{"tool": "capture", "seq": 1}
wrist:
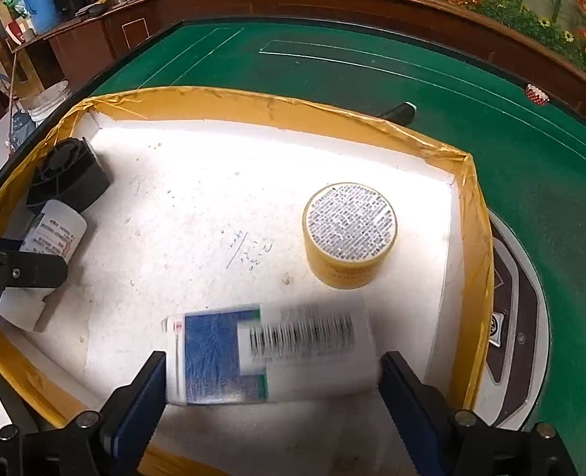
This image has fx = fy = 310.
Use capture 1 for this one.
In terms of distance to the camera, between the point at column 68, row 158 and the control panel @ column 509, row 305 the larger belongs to the point at column 68, row 158.
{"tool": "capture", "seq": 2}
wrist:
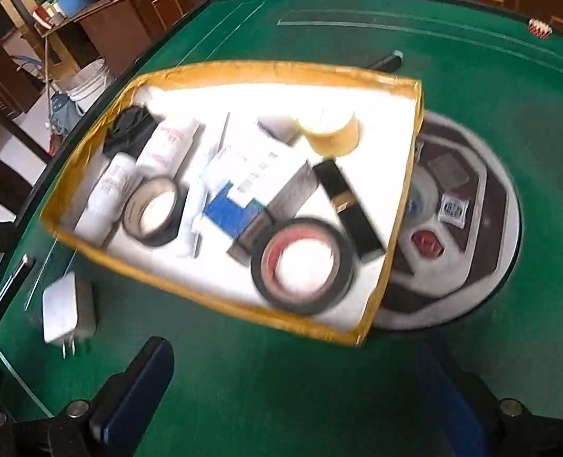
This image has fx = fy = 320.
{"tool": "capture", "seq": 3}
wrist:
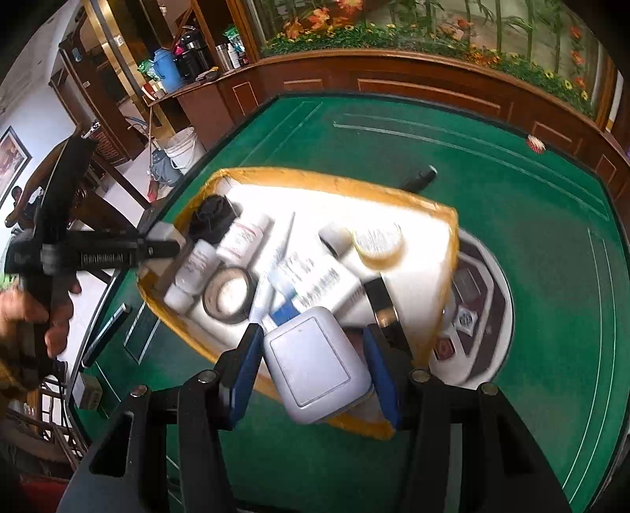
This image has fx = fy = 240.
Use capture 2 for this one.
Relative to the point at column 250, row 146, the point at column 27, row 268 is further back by 0.054 m.
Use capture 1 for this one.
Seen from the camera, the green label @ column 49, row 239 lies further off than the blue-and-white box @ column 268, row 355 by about 0.038 m.
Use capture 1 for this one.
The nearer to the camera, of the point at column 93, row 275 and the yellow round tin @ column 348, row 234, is the yellow round tin @ column 348, row 234.
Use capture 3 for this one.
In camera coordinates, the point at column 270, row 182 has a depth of 0.269 m.
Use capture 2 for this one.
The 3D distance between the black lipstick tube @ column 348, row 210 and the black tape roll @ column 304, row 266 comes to 0.044 m.
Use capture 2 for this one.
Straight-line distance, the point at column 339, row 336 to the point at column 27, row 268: 0.328 m.
